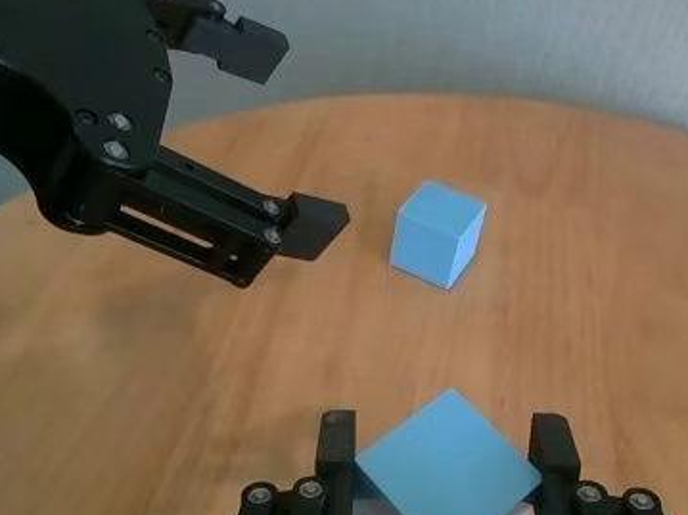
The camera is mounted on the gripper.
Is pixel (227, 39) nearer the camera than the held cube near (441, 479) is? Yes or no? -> No.
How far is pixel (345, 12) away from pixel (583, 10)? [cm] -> 21.1 cm.
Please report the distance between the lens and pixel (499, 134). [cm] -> 44.2 cm.
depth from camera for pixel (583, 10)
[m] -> 0.492 m.
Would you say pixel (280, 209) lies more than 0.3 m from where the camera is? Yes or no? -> No.
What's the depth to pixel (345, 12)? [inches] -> 24.7 in.
